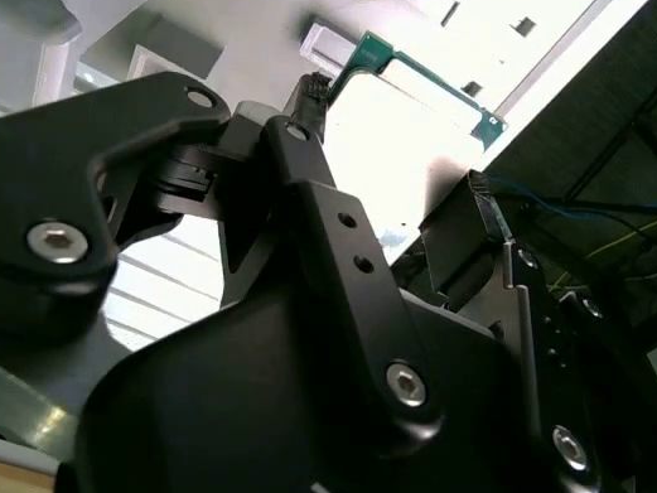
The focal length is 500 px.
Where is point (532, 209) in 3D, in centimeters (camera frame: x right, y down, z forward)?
(53.9, -9.6, 130.2)

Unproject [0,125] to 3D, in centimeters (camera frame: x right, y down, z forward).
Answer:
(-4.8, -1.8, 7.5)

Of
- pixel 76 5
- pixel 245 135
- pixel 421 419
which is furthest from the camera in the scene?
pixel 76 5

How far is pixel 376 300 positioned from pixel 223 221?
0.052 m

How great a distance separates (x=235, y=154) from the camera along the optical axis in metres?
0.112

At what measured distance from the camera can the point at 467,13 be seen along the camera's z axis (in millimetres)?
249

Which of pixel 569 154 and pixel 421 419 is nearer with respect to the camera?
pixel 421 419

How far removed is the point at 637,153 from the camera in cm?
118.4

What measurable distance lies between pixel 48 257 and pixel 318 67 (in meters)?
0.234

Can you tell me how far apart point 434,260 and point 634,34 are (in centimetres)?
113.4

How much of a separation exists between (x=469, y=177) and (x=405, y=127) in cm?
2.8

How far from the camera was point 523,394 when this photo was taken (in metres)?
0.082

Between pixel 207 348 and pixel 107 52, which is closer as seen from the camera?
pixel 207 348

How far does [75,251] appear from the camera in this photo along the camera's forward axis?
0.210 feet

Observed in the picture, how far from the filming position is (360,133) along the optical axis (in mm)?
147

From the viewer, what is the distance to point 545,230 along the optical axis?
4.409ft

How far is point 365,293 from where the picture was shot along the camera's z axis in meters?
0.079
